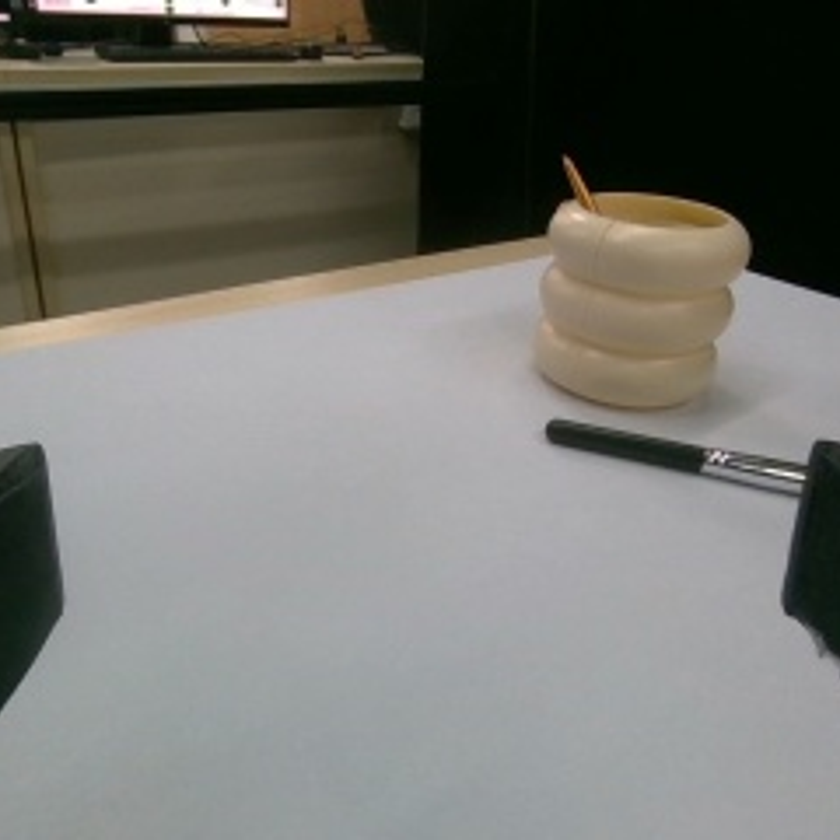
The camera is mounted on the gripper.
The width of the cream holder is 9.9 centimetres.
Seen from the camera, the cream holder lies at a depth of 37.0 centimetres.
